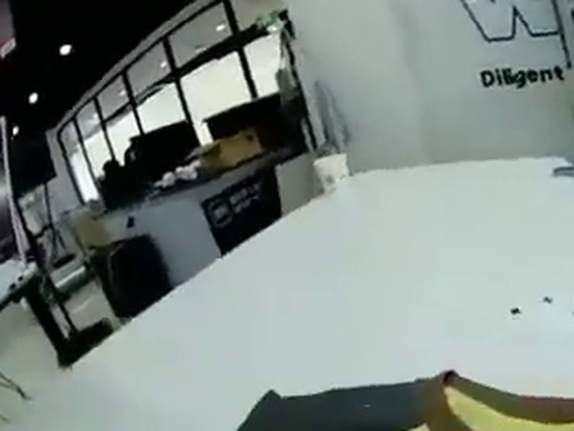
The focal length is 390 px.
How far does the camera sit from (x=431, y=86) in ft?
7.719

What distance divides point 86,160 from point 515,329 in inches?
238.51

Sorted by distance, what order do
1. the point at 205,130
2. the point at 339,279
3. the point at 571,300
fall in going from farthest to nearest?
the point at 205,130
the point at 339,279
the point at 571,300

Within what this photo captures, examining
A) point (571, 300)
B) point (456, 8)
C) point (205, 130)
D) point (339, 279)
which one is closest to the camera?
point (571, 300)

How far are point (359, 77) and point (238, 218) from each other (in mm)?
1164

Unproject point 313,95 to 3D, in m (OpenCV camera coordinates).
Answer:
(0.152, -0.771, 2.426)

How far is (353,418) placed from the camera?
0.228m

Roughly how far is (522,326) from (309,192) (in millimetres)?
2378

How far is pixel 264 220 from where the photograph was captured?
239.6cm

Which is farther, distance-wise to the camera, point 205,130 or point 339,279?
point 205,130

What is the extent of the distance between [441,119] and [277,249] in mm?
2154

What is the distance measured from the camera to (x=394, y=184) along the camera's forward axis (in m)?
0.820

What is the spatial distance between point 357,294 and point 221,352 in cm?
15.5

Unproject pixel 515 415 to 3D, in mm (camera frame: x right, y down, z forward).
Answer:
(133, 114, 179)

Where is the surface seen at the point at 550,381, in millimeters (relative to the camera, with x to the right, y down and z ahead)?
(174, 106, 199)

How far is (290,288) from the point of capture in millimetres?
472

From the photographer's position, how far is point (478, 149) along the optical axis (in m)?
2.324

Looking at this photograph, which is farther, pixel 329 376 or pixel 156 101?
pixel 156 101

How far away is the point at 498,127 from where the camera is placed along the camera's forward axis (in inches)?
86.80

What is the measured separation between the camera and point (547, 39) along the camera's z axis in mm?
1836

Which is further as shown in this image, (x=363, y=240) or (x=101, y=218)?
(x=101, y=218)

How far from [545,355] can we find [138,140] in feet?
9.327

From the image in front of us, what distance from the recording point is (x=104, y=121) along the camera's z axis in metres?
5.106
